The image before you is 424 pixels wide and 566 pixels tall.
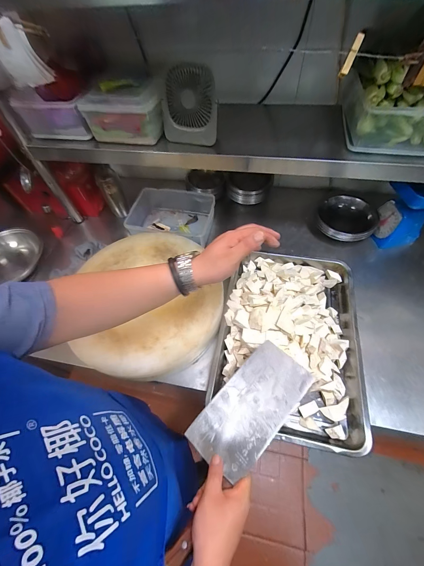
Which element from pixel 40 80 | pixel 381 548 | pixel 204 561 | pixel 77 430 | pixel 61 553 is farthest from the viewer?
pixel 381 548

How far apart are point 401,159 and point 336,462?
117.7 centimetres

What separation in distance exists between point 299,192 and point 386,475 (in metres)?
1.208

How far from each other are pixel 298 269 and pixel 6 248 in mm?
910

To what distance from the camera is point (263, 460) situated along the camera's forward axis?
3.413ft

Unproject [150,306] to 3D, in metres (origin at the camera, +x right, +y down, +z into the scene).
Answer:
(-0.100, 0.039, 0.381)

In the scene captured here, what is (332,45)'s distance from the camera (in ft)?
1.845

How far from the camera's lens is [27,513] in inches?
6.96

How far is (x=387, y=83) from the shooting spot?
0.432m

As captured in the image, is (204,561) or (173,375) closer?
(204,561)

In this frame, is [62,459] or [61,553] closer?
[61,553]

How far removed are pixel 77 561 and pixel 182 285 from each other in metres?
0.285

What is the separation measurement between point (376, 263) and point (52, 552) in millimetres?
851

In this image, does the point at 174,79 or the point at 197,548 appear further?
the point at 174,79

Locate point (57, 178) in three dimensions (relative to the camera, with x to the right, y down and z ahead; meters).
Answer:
(-0.487, -0.330, 0.742)

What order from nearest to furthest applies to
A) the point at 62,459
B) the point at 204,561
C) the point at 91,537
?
the point at 91,537 → the point at 62,459 → the point at 204,561

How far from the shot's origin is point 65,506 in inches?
7.85

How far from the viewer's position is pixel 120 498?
24.2 centimetres

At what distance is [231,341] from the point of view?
22.32 inches

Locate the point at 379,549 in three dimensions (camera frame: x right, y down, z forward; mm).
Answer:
(631, 1003, 883)

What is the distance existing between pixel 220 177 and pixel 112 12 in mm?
504

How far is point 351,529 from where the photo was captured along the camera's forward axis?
91.7cm

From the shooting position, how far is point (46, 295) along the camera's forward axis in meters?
0.311
